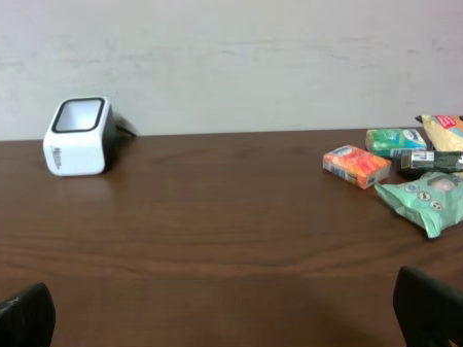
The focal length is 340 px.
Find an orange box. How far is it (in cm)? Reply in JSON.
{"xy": [358, 166], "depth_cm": 42.6}
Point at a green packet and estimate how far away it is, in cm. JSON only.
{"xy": [436, 200], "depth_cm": 35.3}
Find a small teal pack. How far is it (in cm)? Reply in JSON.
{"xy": [388, 142], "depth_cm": 47.4}
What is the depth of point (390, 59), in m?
0.529
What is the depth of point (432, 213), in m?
0.344
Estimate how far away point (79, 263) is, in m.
0.349
